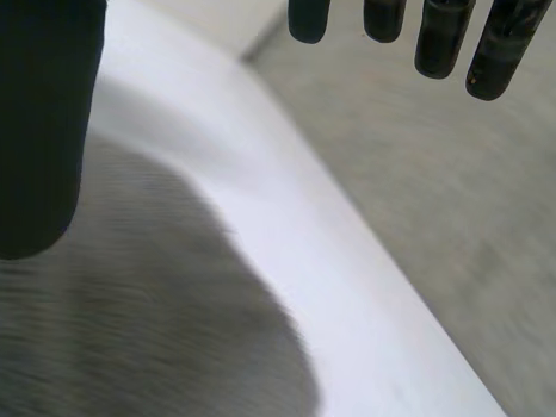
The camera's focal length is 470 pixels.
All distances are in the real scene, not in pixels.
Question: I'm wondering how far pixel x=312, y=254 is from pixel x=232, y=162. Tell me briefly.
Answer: Straight line: 5.4 inches.

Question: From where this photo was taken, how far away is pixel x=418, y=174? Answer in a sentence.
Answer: I'd estimate 27.7 inches.

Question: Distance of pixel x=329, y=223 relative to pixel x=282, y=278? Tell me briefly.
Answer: Best guess: 8.4 inches.

